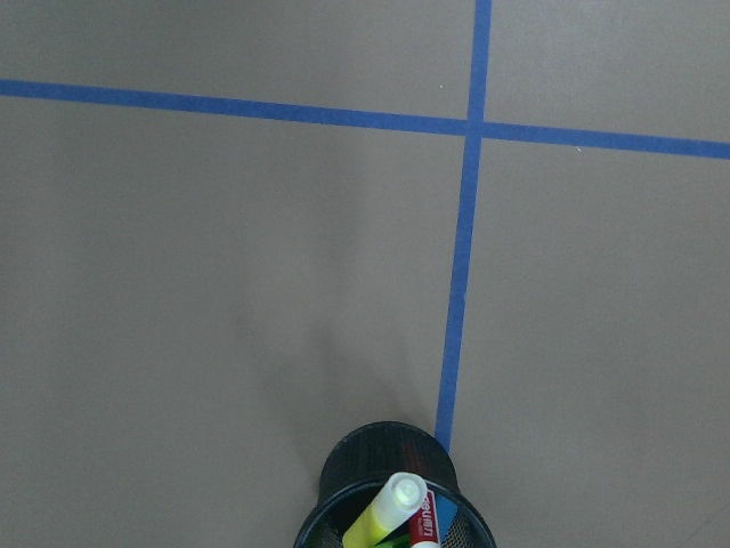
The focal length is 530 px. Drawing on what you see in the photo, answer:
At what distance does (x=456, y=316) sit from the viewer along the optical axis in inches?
12.55

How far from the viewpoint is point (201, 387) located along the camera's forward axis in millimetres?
319

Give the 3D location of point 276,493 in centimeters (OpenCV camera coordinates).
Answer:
(-5.4, 13.4, 31.8)

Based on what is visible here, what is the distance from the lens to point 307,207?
1.052 feet

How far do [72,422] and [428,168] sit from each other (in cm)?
26.6

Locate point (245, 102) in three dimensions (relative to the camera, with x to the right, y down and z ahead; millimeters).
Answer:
(-73, -104, 322)

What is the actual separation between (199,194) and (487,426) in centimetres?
22.5

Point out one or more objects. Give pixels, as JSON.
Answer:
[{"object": "cup", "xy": [354, 462]}]

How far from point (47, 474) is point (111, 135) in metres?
0.211

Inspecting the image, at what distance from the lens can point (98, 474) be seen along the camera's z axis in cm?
31.8

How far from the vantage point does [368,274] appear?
0.320m

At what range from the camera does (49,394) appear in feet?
1.050

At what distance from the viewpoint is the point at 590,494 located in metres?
0.316

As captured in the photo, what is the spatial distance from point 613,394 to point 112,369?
30.4 cm

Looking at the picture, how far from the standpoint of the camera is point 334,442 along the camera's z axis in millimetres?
318
